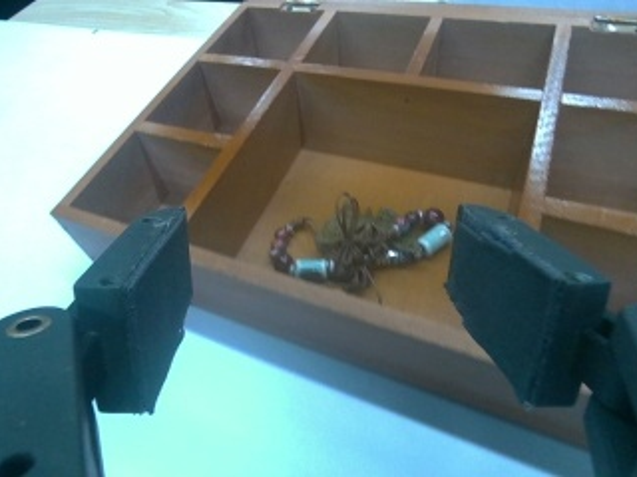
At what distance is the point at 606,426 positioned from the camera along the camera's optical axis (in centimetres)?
6.8

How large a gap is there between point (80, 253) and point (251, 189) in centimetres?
11.0

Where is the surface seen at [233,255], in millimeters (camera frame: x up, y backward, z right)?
(-9, -221, -44)

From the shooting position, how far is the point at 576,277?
2.87 inches

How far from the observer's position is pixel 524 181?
17.4cm

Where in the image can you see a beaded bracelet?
(357, 243)

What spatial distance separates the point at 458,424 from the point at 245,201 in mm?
136

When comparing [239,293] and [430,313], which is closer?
[239,293]

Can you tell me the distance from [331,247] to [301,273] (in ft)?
0.061

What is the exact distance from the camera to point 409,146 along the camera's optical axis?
0.779 feet

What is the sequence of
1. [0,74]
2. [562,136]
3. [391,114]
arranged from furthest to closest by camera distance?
[0,74] > [391,114] > [562,136]

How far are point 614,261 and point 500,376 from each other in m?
0.067

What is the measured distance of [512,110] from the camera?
0.665 ft

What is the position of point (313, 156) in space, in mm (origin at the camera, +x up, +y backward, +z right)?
(50, -261, -3)

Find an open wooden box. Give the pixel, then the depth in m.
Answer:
(337, 317), 0.149 m

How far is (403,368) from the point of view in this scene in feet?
0.546

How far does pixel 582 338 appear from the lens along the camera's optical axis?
7.4cm

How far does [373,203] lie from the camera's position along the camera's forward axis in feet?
0.768

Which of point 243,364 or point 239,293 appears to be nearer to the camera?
point 239,293
